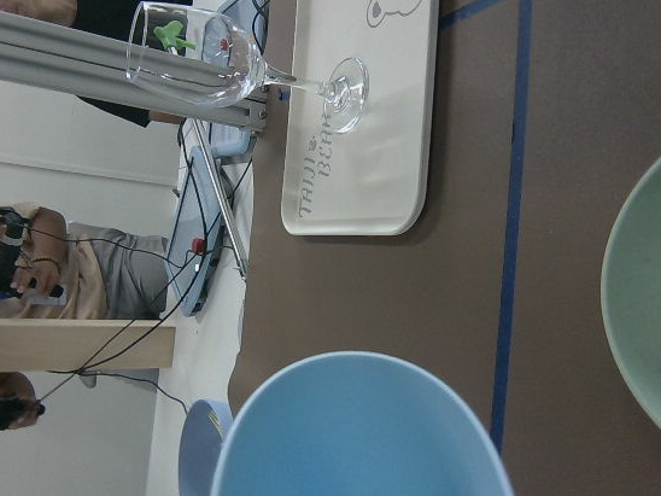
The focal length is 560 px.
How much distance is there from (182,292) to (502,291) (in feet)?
2.878

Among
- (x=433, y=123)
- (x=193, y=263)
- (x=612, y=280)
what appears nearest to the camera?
(x=612, y=280)

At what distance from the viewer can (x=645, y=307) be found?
241mm

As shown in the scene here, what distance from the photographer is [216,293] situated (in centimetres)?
104.3

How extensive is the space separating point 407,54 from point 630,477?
33.1 centimetres

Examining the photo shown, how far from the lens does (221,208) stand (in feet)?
3.157

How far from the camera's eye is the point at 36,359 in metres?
1.101

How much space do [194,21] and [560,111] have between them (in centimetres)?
27.4

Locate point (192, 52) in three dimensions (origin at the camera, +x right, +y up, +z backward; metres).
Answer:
(-0.107, 0.152, -0.432)

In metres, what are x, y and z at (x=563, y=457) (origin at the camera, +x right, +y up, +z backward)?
(0.129, -0.116, -0.314)

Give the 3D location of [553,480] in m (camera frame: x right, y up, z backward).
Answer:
(0.124, -0.130, -0.318)

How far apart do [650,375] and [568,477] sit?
0.107 meters

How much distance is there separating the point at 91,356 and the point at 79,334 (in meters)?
0.053

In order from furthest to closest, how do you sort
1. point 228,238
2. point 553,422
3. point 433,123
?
point 228,238
point 433,123
point 553,422

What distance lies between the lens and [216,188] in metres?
0.975

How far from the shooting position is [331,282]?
0.526 meters

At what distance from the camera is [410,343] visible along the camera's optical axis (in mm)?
427

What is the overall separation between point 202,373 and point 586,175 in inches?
35.30

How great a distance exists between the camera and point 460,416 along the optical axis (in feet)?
0.589

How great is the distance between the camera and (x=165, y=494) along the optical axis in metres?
1.180

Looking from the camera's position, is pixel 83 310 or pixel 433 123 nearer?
pixel 433 123

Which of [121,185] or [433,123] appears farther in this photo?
[121,185]

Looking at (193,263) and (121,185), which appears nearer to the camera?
(193,263)
